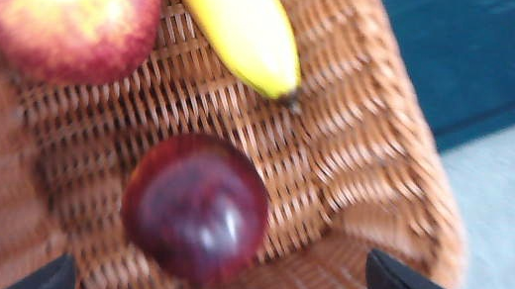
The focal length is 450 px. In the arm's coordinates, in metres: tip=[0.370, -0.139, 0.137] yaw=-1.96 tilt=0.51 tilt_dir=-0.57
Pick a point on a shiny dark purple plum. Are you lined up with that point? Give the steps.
Shiny dark purple plum: pixel (193, 211)
Where the gripper would land: (213, 253)
Offset right in the image: about -0.007 m
Offset up in the image: about 0.015 m
Image right, in the arm's axes = (cos(yaw), sin(yaw)) = (cos(-1.96), sin(-1.96)) = (-0.379, -0.925)
Image up, in the arm's axes = (-sin(yaw), cos(yaw)) = (0.925, -0.379)
Move = offset right * image right + offset up * image up = -0.007 * (-0.379, -0.925) + 0.015 * (0.925, -0.379) = (0.017, 0.001) m
Goal = tip + move = (0.370, -0.139) + (0.017, 0.001) = (0.387, -0.138) m
Length of the move = sqrt(0.017^2 + 0.001^2) = 0.017 m
Lined up (within 0.02 m)? 0.017 < 0.02, so yes
